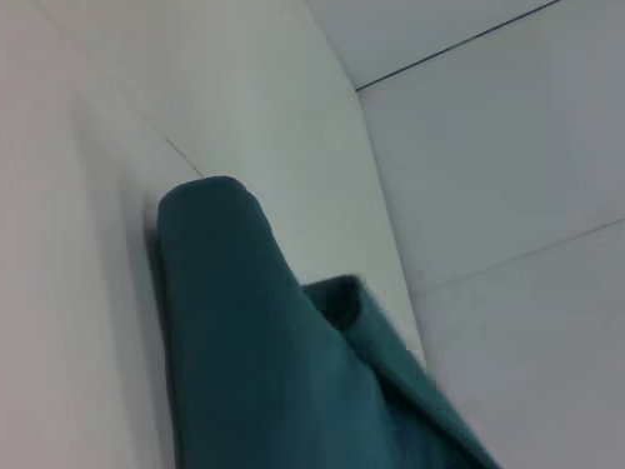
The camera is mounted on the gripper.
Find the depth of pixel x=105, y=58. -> Depth: 41.0 cm.
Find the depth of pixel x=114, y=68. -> Depth: 41.6 cm.
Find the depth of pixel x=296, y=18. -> Depth: 96.5 cm.
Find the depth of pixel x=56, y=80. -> Depth: 35.3 cm.
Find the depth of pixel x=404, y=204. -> Depth: 109.9 cm.
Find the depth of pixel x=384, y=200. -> Depth: 111.0 cm.
